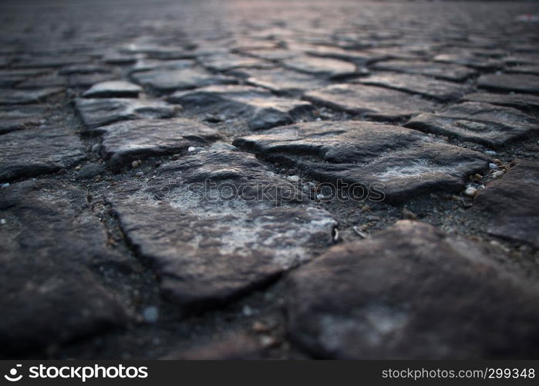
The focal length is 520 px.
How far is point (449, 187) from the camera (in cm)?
32.0
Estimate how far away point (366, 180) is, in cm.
33.0
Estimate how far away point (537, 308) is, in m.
0.231
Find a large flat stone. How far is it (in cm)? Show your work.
Pixel: (368, 156)
Edge pixels: (236, 140), (479, 170)
Span in the image = √((479 − 236)² + (170 − 140)²) = 245 px
Physical span ≈ 17.0 cm
Depth = focal length × physical span / span in the image = 520 × 17.0 / 245 = 36.1 cm
